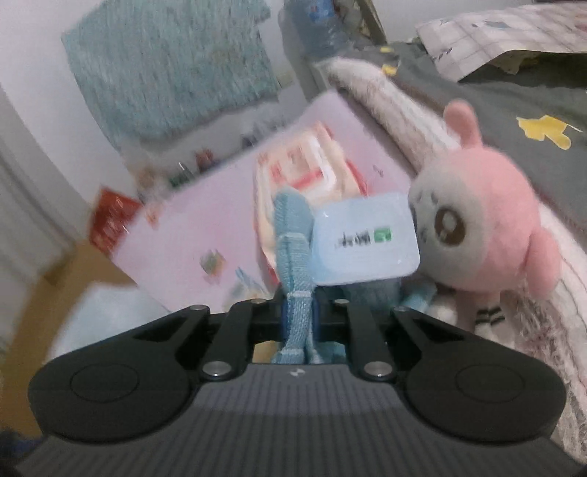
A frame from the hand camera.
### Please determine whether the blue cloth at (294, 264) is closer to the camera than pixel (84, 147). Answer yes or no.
yes

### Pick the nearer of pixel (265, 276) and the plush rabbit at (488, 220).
the plush rabbit at (488, 220)

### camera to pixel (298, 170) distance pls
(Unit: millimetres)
approx. 292 millimetres

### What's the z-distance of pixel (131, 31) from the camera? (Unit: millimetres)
approx. 1108 millimetres

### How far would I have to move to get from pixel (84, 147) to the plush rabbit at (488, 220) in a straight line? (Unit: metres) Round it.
approx. 1.90 metres

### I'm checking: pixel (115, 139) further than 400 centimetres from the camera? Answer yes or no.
no

